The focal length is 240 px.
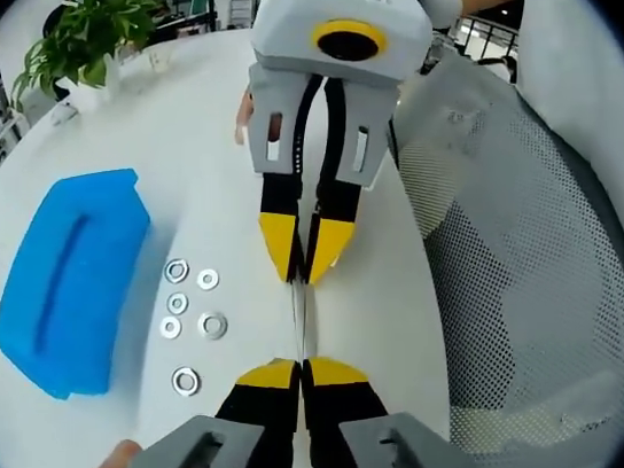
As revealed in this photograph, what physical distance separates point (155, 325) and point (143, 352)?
2.2 cm

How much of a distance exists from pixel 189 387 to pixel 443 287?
0.772ft

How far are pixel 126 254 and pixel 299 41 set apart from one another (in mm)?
176

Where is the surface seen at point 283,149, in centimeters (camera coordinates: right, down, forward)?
(-1.5, -4.6, 12.4)

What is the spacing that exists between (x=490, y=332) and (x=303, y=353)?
0.167 metres

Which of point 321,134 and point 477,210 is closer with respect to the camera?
point 477,210

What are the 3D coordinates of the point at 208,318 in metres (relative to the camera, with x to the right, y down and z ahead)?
(-0.067, 0.054, 0.140)

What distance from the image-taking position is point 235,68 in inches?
17.61

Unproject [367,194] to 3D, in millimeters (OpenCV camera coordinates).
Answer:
(53, -38, 224)

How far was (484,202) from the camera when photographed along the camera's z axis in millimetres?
200

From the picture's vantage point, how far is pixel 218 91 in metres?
0.352

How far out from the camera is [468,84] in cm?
19.8

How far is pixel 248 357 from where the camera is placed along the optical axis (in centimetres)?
13.0

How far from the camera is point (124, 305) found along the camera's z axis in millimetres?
133

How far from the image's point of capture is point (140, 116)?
298mm

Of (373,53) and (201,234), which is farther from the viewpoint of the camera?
(201,234)

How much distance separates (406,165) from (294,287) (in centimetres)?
22.4

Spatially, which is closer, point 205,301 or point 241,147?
point 205,301

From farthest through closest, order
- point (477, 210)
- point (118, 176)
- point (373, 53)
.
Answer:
1. point (477, 210)
2. point (118, 176)
3. point (373, 53)

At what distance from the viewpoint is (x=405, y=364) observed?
0.137 meters

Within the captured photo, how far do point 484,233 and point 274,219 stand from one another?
0.674 ft

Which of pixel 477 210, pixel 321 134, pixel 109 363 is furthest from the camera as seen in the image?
pixel 321 134

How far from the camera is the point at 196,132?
0.867 feet
